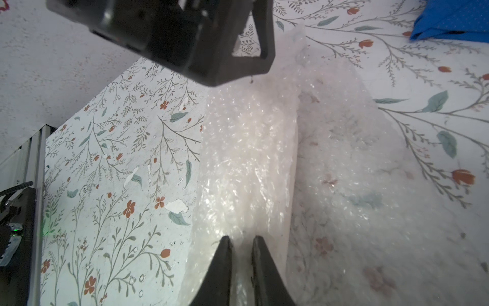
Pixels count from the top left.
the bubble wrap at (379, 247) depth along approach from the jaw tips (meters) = 0.019
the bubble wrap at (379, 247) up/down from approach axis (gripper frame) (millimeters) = down: 25
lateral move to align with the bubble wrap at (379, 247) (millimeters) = right: 98
